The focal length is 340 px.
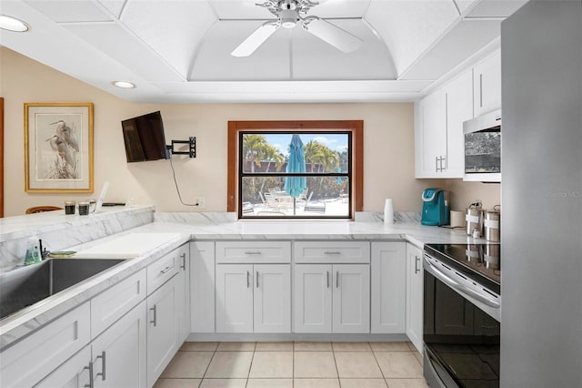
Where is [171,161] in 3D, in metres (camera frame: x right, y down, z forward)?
(-1.20, -0.32, 3.38)

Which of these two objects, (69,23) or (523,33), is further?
(69,23)

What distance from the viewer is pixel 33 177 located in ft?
11.2

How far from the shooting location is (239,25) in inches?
97.9

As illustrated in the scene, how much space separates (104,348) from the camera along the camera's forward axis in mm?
1478

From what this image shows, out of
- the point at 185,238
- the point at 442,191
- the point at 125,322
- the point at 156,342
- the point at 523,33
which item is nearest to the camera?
the point at 523,33

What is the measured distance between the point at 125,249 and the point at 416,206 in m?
2.63

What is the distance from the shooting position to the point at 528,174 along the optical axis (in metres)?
1.02

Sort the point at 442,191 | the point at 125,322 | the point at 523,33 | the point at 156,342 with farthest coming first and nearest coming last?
the point at 442,191
the point at 156,342
the point at 125,322
the point at 523,33

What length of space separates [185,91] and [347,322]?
238 cm

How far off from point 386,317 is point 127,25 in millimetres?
2653

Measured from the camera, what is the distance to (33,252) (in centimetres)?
173

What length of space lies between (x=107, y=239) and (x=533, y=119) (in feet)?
8.25

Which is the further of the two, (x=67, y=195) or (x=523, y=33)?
(x=67, y=195)

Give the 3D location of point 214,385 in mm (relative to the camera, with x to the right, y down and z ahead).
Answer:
(-493, 1229, 2170)

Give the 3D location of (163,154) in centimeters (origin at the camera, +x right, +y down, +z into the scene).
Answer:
(-118, -37, 313)

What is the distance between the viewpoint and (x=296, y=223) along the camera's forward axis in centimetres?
332

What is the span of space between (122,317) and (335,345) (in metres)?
1.70

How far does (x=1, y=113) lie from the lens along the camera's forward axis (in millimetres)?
3393

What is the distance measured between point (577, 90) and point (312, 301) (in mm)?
2233

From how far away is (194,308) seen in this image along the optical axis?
8.87ft

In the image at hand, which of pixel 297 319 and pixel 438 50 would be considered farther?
pixel 297 319

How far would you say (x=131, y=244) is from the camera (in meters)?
2.23
